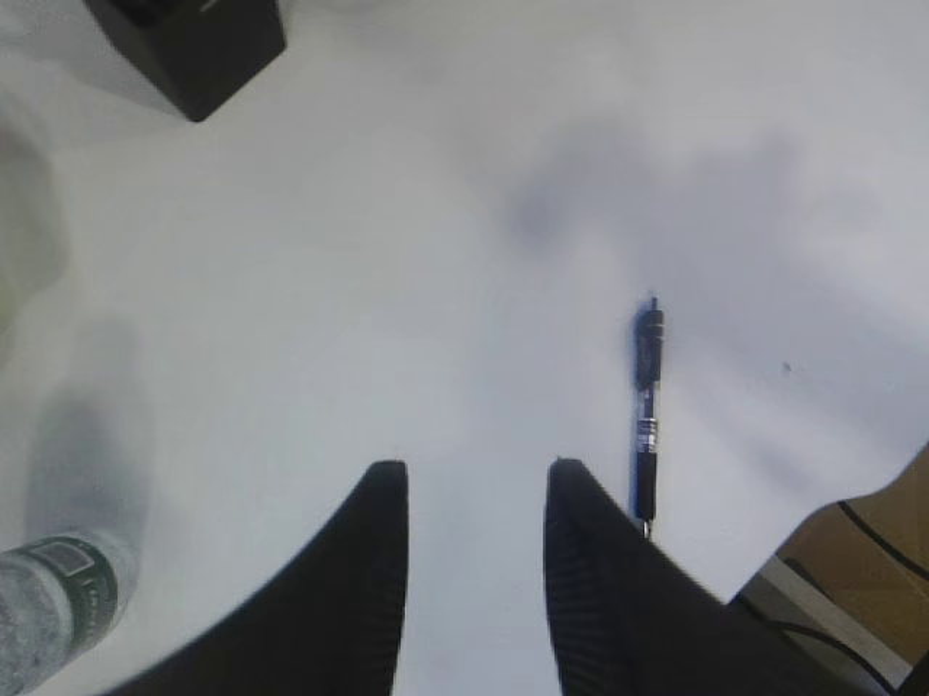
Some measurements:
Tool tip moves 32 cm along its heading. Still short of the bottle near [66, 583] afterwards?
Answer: Nope
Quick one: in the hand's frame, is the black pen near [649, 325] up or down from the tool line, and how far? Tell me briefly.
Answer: It's 83 mm down.
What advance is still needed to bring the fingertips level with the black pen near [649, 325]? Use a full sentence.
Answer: The gripper's remaining advance to be level with the black pen near [649, 325] is 301 mm.
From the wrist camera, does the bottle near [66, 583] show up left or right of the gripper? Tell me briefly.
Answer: The bottle near [66, 583] is positioned to the gripper's left.
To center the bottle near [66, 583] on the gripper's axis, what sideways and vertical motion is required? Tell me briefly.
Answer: The gripper should go 175 mm left and 143 mm down.
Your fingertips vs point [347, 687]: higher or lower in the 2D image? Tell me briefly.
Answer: The fingertips are higher in the 2D image.
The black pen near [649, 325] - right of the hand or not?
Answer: Yep
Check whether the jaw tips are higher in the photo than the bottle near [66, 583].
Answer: Yep.
